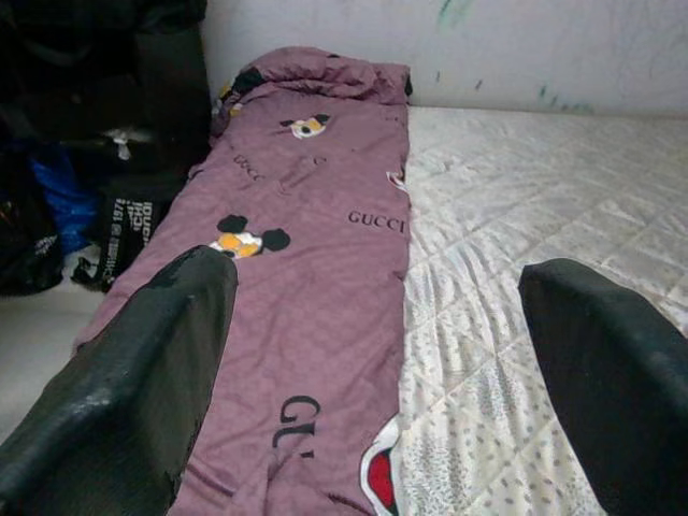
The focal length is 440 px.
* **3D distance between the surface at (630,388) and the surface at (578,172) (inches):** 41.5
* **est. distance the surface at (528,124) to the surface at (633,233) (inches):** 20.9
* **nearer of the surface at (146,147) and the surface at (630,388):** surface at (630,388)
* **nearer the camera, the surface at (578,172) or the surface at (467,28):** surface at (578,172)
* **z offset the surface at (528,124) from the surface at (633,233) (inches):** 16.6
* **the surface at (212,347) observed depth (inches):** 3.3
